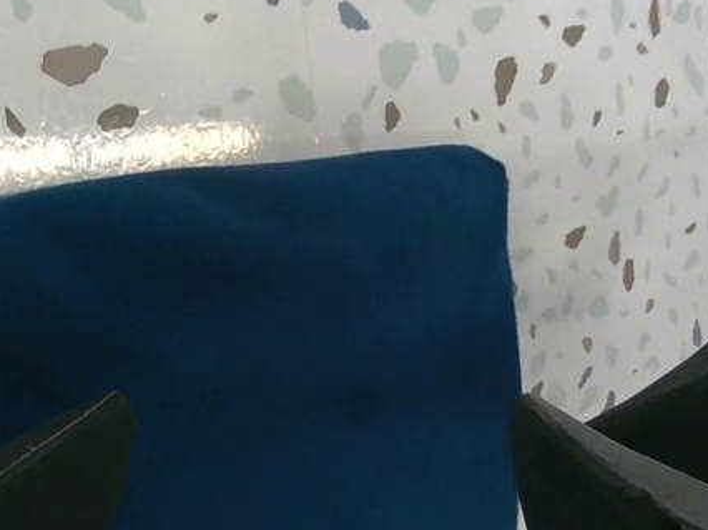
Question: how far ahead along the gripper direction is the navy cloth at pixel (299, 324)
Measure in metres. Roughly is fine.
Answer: ~0.06 m

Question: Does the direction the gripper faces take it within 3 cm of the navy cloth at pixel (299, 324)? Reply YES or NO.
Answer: NO

